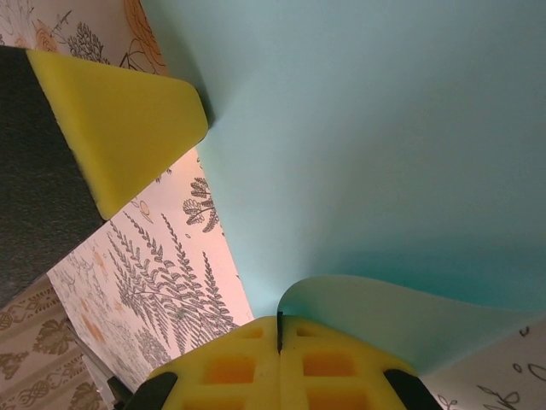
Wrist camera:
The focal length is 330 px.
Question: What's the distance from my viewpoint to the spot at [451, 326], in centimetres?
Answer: 6.4 centimetres.

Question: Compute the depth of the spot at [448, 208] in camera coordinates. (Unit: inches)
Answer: 2.4 inches.

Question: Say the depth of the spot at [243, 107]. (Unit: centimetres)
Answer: 8.7 centimetres.

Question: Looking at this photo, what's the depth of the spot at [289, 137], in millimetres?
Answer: 81 millimetres.

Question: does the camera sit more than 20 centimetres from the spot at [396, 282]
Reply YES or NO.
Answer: NO.

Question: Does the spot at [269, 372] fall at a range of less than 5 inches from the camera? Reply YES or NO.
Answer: YES.

